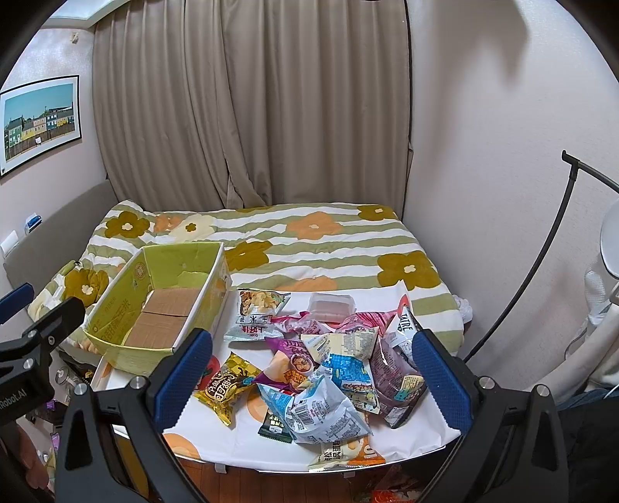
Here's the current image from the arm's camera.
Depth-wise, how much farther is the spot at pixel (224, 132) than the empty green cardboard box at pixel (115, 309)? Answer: 75.0 cm
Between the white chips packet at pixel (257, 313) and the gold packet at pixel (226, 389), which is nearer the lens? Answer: the gold packet
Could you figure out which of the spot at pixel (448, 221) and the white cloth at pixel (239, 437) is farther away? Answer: the spot at pixel (448, 221)
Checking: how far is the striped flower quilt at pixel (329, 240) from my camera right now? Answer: 105.2 cm
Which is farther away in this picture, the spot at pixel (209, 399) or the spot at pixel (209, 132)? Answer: the spot at pixel (209, 132)
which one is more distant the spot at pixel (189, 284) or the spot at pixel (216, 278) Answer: the spot at pixel (189, 284)
